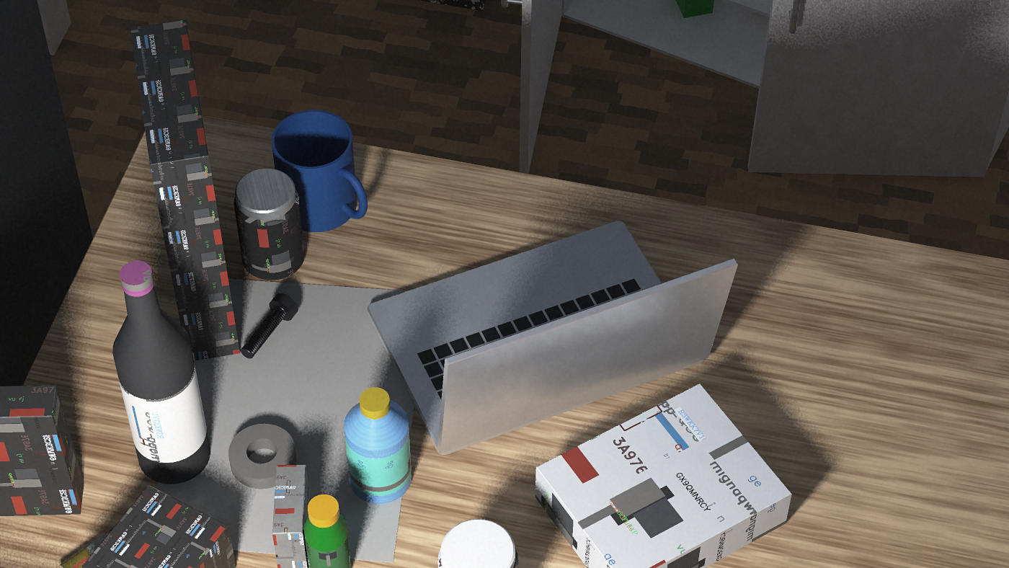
As the crow flies, the bottle near (378, 447) to the spot at pixel (302, 514) is 0.10 meters.
From the look of it, the spot at pixel (814, 304) is 2.27 meters from the camera.
Measured from the camera, the bottle near (378, 447) is 2.02 meters away.
The distance between the lens and the jar near (269, 224) is 2.20 meters.
